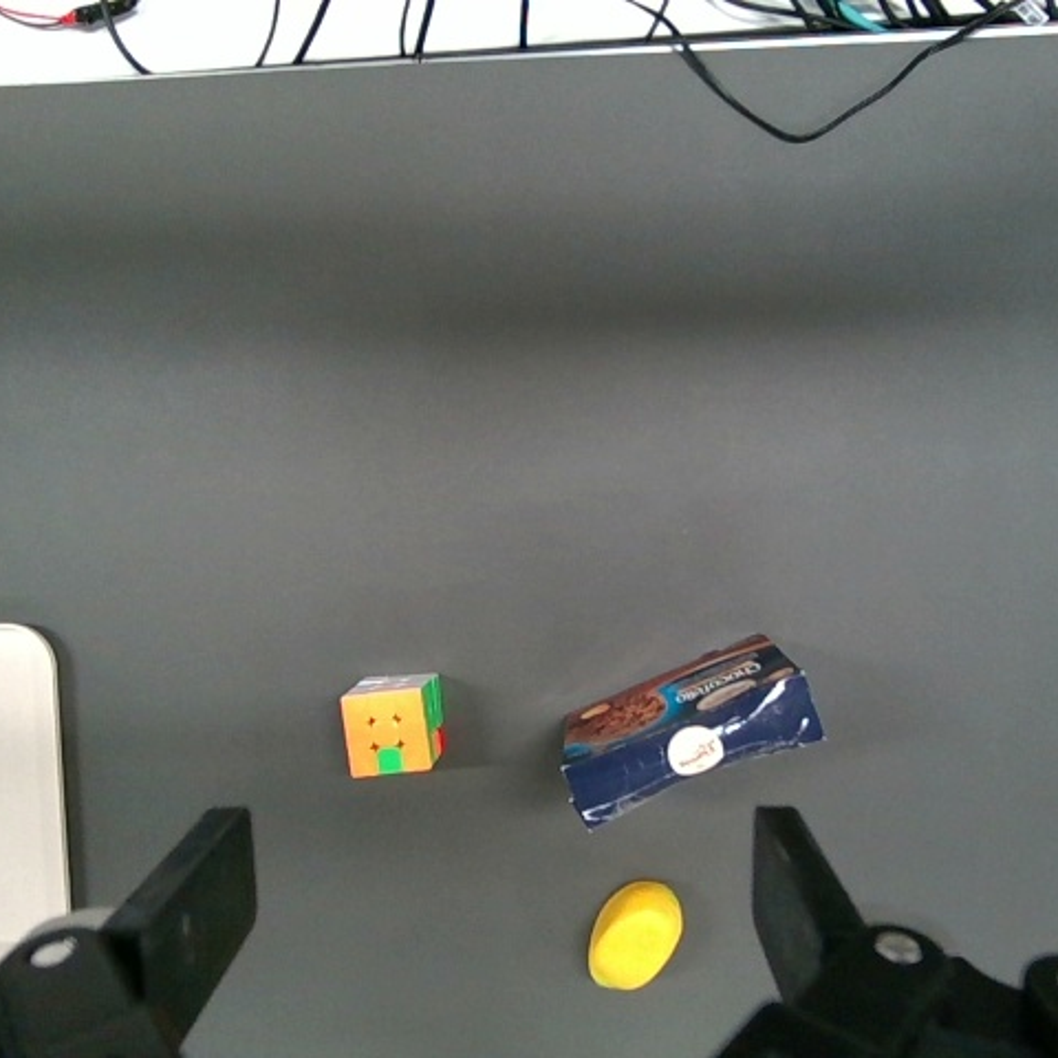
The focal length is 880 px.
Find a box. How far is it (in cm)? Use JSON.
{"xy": [730, 706], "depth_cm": 53.4}
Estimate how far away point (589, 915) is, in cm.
64.5
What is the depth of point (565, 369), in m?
0.619
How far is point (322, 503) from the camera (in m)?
0.627
